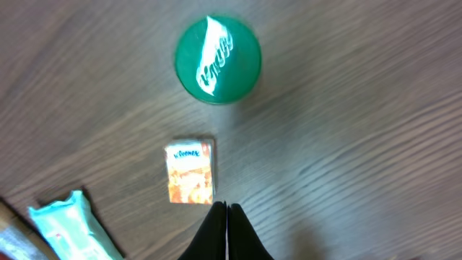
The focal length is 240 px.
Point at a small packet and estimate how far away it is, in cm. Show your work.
Position in the image: (190, 152)
Edges: (188, 139), (190, 203)
Size in the image = √((190 - 188)² + (203 - 139)²) = 64 px
Actual size ≈ 7.5 cm
Distance from the camera = focal length · actual size / size in the image = 240 · 7.5 / 64 = 28.1 cm
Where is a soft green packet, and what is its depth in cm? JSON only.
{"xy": [74, 234], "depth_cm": 29.9}
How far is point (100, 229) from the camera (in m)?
0.315
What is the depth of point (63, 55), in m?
0.259
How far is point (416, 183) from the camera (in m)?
0.278
